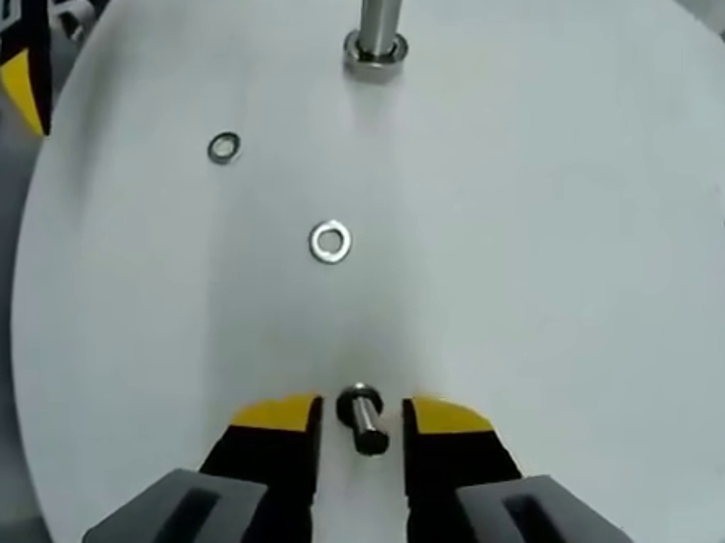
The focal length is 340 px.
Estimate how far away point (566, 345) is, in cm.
14.5
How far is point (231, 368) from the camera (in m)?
0.140
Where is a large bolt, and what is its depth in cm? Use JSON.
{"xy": [358, 405], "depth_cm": 13.1}
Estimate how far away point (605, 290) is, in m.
0.153
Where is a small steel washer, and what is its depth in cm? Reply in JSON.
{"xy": [329, 257], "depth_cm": 15.4}
